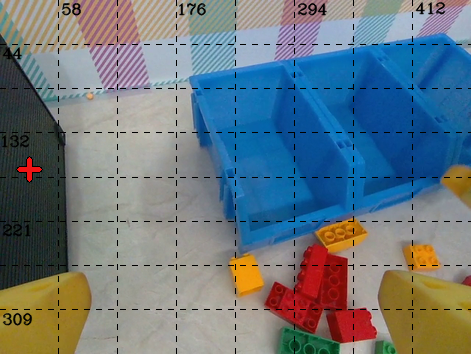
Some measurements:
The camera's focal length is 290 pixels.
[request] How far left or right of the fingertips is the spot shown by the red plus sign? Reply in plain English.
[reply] Probably 219 mm left.
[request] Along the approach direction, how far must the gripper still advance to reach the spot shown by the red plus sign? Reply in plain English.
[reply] Around 215 mm to go.
